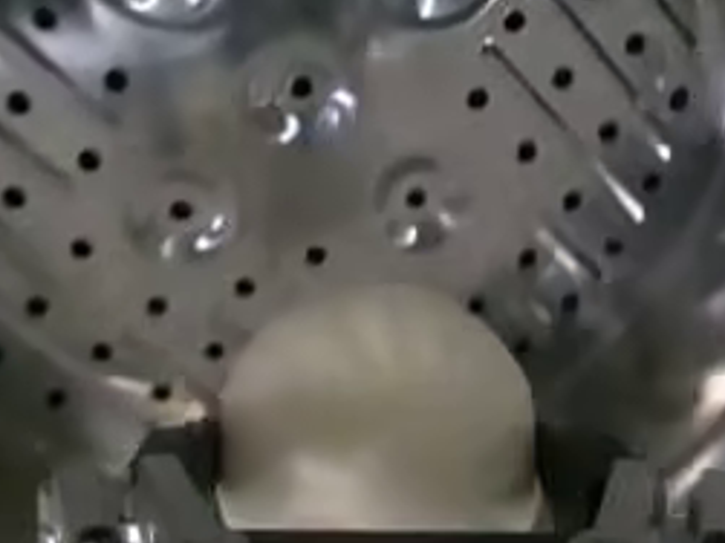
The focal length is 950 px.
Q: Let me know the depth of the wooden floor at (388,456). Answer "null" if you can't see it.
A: null
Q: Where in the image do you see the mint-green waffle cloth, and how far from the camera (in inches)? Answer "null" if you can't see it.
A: null
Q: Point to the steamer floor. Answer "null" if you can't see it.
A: (270,59)
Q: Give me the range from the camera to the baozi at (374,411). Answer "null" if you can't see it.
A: 9 inches
